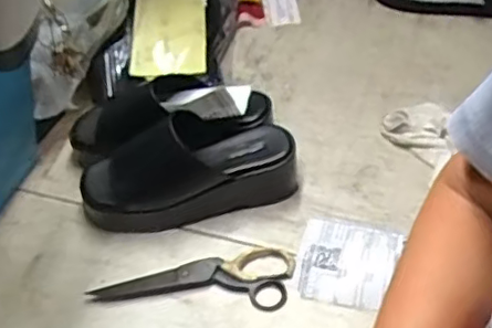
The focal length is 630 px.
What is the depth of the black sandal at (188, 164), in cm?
67.4
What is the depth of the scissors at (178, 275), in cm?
64.1
